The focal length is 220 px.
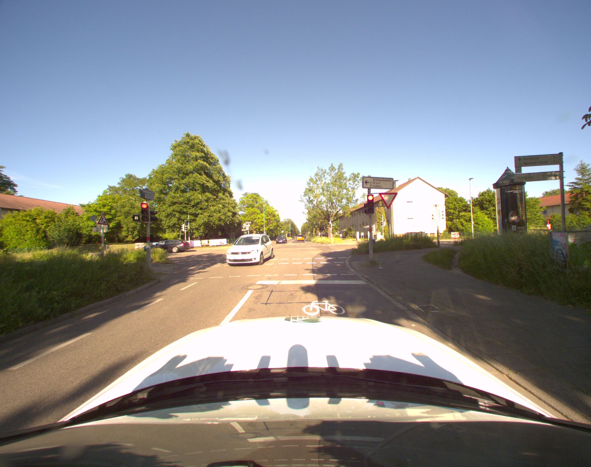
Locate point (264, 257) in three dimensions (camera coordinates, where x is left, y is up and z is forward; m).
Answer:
(1.90, -1.35, 11.95)

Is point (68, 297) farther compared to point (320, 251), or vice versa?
point (320, 251)

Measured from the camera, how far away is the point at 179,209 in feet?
96.7

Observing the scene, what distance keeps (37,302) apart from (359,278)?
7.52 metres

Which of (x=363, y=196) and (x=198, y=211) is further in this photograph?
(x=363, y=196)

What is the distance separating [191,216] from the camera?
2988cm

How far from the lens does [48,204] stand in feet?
149

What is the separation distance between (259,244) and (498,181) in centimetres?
1764

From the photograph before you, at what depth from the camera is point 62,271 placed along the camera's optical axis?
5.44 meters

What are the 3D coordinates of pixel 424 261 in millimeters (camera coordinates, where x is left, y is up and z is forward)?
(-5219, -1215, 9210)

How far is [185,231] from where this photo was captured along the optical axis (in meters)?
28.6

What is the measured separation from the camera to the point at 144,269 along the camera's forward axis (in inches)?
307

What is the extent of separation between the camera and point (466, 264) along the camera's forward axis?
7184 millimetres

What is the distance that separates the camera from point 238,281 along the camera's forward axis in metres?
7.17

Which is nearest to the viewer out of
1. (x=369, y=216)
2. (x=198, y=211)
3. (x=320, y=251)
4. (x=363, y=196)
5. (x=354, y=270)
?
(x=354, y=270)

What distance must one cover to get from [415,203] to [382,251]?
27391 mm

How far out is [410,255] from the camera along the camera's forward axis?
36.1ft

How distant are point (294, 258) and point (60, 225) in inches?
1540

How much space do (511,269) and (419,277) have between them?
211 cm

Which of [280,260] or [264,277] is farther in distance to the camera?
[280,260]

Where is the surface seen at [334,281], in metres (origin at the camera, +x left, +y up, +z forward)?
(-1.10, -1.53, 7.00)

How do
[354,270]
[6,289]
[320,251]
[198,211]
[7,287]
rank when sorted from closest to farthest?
1. [6,289]
2. [7,287]
3. [354,270]
4. [320,251]
5. [198,211]

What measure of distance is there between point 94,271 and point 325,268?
7431mm
